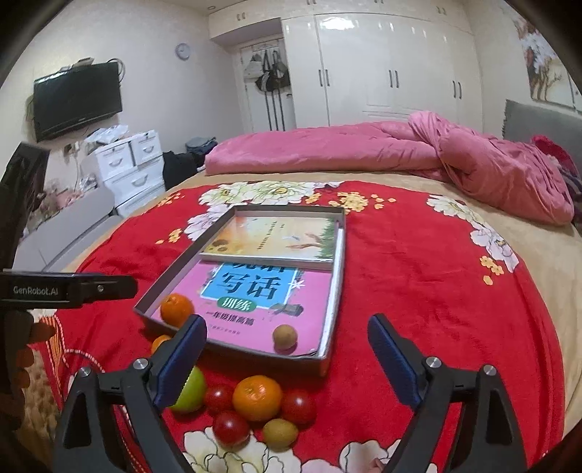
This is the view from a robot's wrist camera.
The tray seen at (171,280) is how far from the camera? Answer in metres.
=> Roughly 0.285 m
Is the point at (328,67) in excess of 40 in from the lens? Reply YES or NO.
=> YES
